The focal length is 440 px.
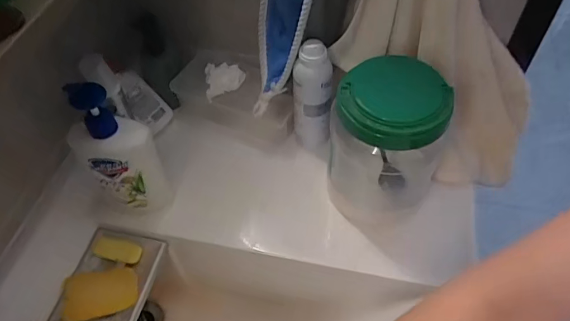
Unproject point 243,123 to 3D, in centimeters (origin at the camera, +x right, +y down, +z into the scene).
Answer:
(-5.9, -5.3, 63.6)

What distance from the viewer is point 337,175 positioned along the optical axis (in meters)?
0.560

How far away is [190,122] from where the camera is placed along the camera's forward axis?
2.334 ft

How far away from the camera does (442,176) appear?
0.603 meters

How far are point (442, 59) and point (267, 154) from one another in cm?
26.9

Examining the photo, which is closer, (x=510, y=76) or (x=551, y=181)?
(x=510, y=76)

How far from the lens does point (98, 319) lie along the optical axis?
52.5cm

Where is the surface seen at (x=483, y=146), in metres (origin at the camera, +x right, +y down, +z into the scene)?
(0.288, -0.021, 0.644)

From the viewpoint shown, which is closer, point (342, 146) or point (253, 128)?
point (342, 146)

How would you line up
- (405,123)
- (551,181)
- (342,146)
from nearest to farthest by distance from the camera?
1. (405,123)
2. (342,146)
3. (551,181)

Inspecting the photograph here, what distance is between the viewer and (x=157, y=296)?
26.78 inches

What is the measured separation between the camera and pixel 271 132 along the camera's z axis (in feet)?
2.061

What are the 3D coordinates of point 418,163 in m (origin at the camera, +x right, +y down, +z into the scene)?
(0.151, 0.003, 0.501)

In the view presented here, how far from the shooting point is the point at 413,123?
0.438 m

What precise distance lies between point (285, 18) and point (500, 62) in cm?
30.2

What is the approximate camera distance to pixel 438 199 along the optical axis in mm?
622

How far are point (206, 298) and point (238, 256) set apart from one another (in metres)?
0.138

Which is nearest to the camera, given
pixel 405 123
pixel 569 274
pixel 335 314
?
pixel 569 274

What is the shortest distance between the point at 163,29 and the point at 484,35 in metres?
0.423

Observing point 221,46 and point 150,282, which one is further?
point 221,46

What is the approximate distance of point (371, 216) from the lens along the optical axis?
1.816 ft

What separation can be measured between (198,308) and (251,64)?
0.378 m

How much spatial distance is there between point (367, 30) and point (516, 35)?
191mm
